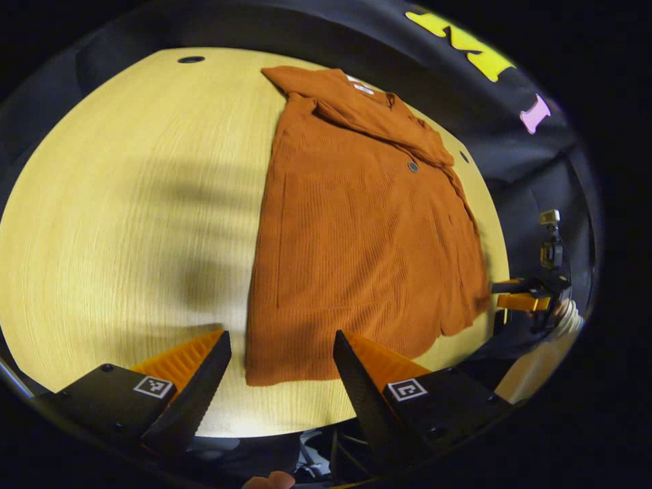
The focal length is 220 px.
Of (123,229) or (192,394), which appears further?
(123,229)

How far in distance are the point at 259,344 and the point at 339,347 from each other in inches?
2.38

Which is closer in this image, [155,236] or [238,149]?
[155,236]

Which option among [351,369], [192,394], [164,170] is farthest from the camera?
[164,170]

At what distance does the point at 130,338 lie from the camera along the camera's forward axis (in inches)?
3.74

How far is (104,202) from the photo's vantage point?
0.343 ft

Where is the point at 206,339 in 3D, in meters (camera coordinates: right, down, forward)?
(-0.067, 0.064, 0.101)

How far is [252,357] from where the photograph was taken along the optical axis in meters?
0.134

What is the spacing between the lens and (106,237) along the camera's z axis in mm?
102

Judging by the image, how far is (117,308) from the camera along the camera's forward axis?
0.316ft

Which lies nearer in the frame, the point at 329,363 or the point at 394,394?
the point at 394,394

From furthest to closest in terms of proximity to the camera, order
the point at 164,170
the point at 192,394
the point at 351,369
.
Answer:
the point at 164,170 > the point at 351,369 > the point at 192,394

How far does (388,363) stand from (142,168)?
243 millimetres

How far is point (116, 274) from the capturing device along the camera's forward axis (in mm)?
102

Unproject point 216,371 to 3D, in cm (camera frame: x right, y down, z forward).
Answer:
(-5.8, 8.3, 9.1)

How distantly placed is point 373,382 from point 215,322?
11.7 centimetres

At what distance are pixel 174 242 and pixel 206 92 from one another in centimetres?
22.6

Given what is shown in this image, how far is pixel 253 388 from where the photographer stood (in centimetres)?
13.2

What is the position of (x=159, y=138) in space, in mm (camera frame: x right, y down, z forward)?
(-153, -120, 139)

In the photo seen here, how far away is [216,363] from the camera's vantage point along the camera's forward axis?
3.63 inches

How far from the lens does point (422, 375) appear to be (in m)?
0.072

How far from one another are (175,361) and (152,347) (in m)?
0.064
